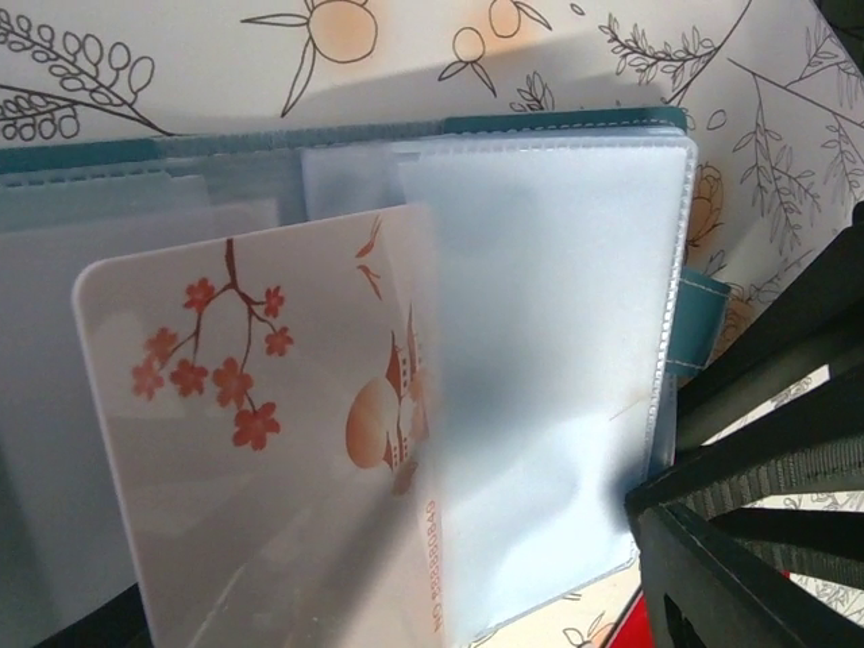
Q: Say how the jaws should travel, in their own frame, to arrive at the white VIP card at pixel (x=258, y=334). [cm] A rough figure will do. Digits only. Use signs: + is right and up and forward.
A: [-2, 4, -1]
